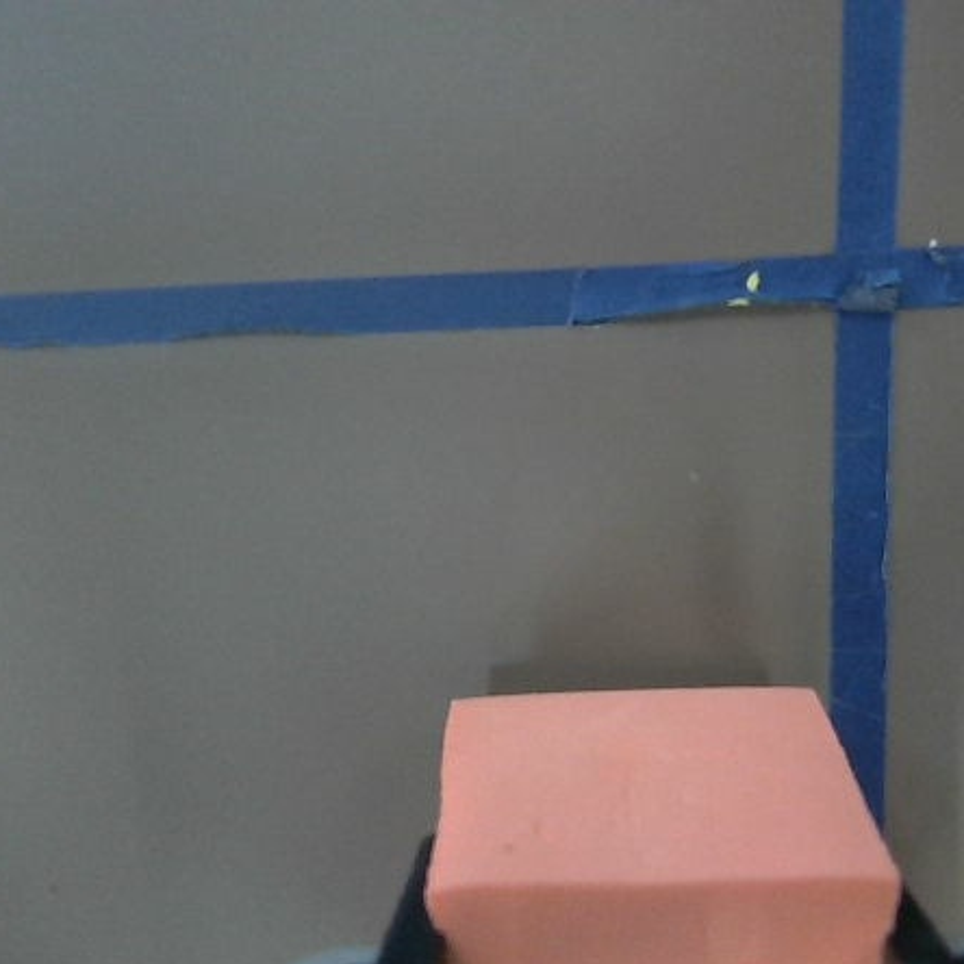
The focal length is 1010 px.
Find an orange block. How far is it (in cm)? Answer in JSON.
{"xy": [663, 867], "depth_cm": 12.6}
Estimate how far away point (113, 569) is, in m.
0.192
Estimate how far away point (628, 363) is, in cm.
17.8
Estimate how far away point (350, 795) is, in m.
0.193
